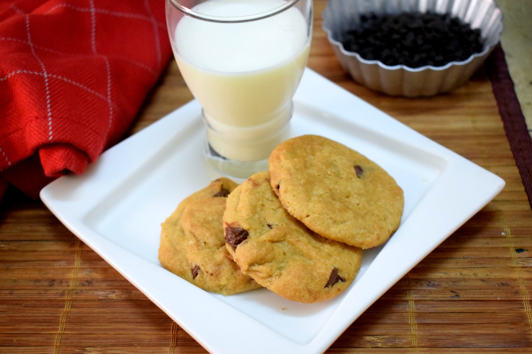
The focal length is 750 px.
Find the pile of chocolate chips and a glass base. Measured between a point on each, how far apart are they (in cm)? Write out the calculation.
Pile of chocolate chips: at (413, 39), depth ≈ 49.0 cm
Glass base: at (233, 164), depth ≈ 44.8 cm
Gap in the image plane ≈ 14.3 cm
Depth gap = 49.0 - 44.8 = 4.2 cm
Distance = sqrt(gap in the image plane^2 + depth gap^2) = sqrt(14.3^2 + 4.2^2) = 14.9 cm
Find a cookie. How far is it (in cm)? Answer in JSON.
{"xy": [284, 247], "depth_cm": 36.7}
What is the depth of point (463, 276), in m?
0.393
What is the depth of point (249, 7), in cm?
40.0
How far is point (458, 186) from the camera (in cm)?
40.6
